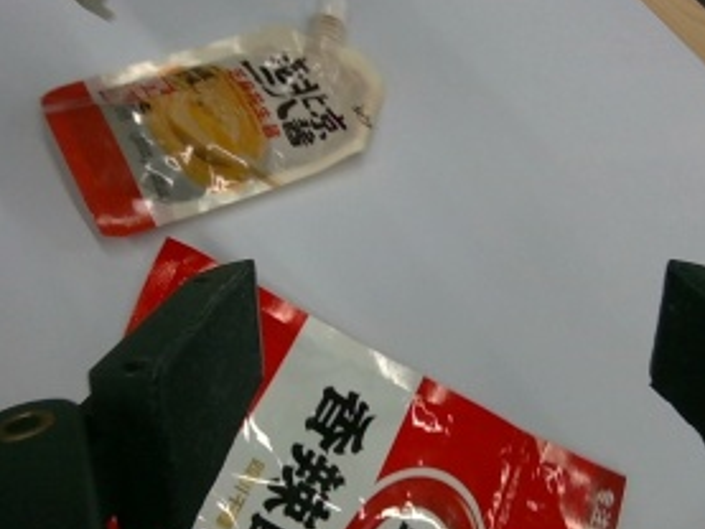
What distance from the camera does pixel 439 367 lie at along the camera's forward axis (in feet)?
0.822

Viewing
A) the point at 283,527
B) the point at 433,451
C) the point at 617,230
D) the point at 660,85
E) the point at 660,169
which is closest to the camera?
the point at 283,527

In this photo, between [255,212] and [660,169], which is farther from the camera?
[660,169]

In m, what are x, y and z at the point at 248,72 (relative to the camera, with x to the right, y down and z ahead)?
(-0.053, -0.099, 0.290)

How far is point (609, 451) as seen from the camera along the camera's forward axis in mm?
245

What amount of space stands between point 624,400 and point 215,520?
0.189 meters

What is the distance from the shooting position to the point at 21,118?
0.273m

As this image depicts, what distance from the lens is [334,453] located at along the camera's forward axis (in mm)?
225

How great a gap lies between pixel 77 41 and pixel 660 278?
33.3 centimetres

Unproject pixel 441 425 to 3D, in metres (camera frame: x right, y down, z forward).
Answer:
(0.039, 0.070, 0.238)

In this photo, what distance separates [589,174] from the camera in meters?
0.311

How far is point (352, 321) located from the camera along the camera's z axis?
25.4cm

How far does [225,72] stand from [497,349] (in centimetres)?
19.3

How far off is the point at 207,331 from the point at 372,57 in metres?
0.280

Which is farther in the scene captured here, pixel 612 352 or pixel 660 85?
pixel 660 85

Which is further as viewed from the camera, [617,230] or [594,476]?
[617,230]

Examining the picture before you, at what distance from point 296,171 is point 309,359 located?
9.6 centimetres

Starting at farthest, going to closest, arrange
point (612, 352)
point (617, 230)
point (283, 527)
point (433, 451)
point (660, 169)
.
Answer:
point (660, 169) > point (617, 230) > point (612, 352) > point (433, 451) > point (283, 527)

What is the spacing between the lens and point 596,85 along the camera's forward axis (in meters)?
0.343

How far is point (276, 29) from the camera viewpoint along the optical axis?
0.318 meters

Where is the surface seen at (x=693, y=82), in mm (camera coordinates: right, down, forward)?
(237, -127, 358)

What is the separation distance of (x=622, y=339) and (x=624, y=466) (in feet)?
0.204

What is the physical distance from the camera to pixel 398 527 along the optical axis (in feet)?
0.715
